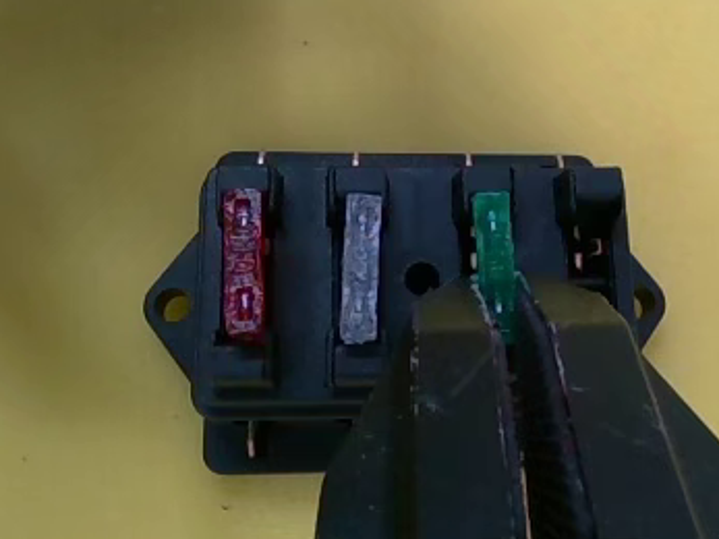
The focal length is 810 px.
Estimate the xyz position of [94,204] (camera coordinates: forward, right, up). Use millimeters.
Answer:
(139, -44, 11)

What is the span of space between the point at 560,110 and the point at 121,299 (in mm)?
82

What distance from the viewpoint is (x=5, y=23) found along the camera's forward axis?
0.145 meters

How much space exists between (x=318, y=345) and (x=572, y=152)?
57 mm

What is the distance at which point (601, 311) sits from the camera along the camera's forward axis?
3.21 inches

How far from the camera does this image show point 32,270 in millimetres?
137

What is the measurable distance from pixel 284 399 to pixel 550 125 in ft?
0.219

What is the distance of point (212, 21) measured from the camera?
14.6 centimetres

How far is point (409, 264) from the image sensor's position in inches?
4.84

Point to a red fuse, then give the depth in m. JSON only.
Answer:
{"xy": [243, 264], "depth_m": 0.117}

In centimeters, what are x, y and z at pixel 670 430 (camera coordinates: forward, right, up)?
(6.7, 2.6, -1.3)

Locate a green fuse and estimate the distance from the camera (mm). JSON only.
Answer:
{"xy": [490, 239], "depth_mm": 110}

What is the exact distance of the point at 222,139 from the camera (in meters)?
0.142

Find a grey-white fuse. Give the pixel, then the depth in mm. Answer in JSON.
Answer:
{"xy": [363, 268], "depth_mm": 120}

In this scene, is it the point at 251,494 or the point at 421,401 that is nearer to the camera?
the point at 421,401

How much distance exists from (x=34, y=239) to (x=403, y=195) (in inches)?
2.41

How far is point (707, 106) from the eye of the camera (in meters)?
0.143

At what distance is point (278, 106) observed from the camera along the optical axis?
144mm

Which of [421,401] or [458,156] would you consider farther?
[458,156]
